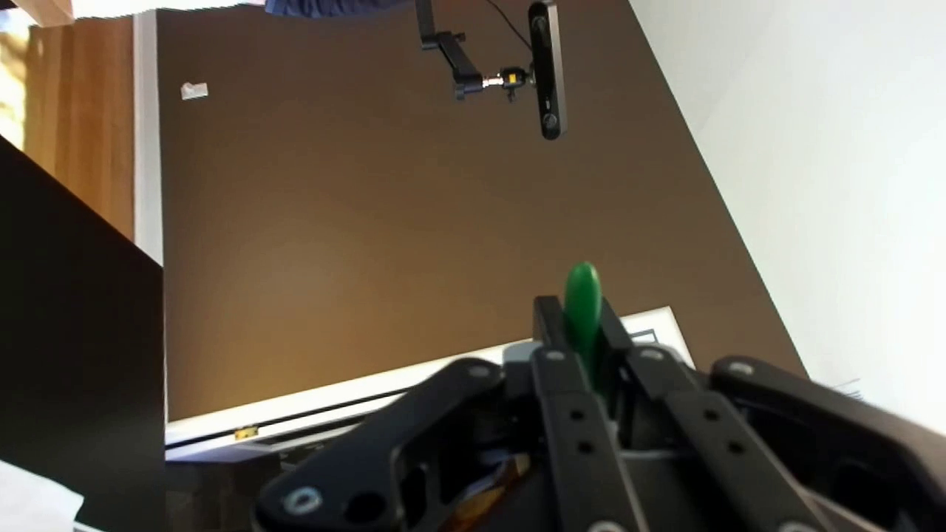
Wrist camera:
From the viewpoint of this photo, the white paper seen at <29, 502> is 15 inches away.
